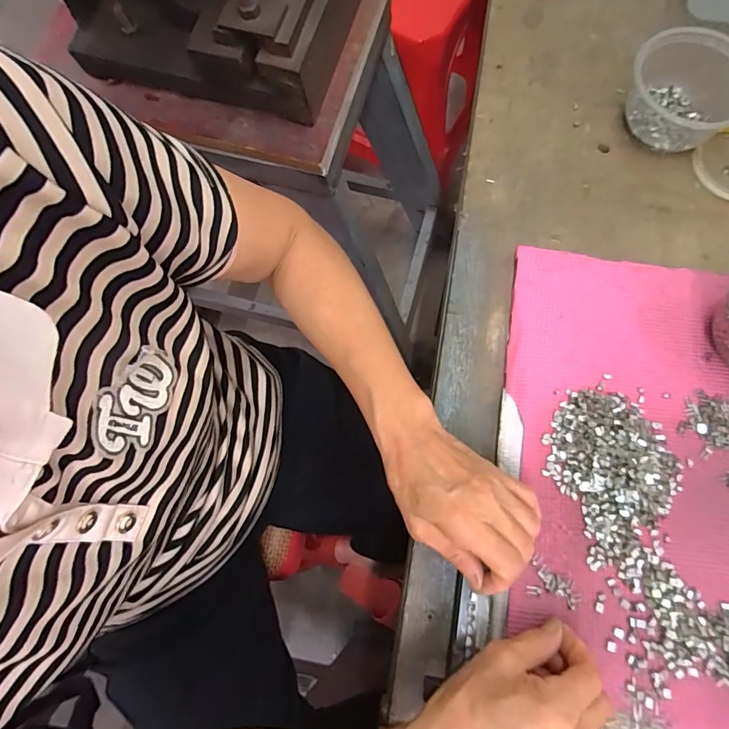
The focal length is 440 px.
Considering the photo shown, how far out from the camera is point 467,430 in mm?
378

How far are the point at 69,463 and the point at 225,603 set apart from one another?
36.4 centimetres

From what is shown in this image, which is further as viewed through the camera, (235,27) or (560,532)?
(235,27)

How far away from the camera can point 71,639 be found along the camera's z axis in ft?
0.921

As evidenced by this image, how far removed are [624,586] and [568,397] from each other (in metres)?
0.147

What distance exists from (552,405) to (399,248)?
85.1 centimetres

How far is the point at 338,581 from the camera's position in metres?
1.007

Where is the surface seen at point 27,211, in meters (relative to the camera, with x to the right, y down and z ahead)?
(-0.139, -0.064, 0.190)

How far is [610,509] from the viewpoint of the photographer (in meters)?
0.337

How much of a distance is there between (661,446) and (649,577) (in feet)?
0.329

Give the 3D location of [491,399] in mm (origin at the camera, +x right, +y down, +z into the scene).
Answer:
(113, 31, 379)

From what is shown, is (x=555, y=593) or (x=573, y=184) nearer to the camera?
(x=555, y=593)

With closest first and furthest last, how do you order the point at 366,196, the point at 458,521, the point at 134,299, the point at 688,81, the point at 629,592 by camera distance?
the point at 134,299, the point at 458,521, the point at 629,592, the point at 688,81, the point at 366,196

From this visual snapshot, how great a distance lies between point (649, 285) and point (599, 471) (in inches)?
7.05

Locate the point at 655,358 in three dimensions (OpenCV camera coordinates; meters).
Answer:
(0.258, -0.006, 0.366)

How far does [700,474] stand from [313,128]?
52.0 cm

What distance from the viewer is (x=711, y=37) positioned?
0.369 metres

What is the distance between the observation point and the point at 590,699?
0.876 ft

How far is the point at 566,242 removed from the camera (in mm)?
409

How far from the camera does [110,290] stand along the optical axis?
0.786 ft

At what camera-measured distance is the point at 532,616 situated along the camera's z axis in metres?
0.329

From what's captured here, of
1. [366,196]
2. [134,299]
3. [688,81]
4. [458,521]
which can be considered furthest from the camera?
[366,196]

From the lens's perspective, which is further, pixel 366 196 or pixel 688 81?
pixel 366 196
